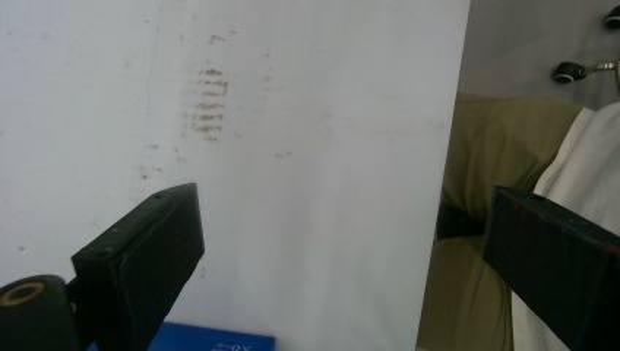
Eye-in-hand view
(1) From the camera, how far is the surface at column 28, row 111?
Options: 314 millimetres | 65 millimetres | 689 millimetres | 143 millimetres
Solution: 314 millimetres
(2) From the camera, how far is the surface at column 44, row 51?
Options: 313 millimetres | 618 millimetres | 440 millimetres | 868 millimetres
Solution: 313 millimetres
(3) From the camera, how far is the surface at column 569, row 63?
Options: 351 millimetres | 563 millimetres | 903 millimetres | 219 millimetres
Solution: 903 millimetres
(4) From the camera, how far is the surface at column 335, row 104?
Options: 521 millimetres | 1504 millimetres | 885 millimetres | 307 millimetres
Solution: 307 millimetres
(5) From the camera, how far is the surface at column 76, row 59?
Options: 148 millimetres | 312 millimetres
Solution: 312 millimetres
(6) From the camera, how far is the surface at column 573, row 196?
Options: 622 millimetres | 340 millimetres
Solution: 340 millimetres
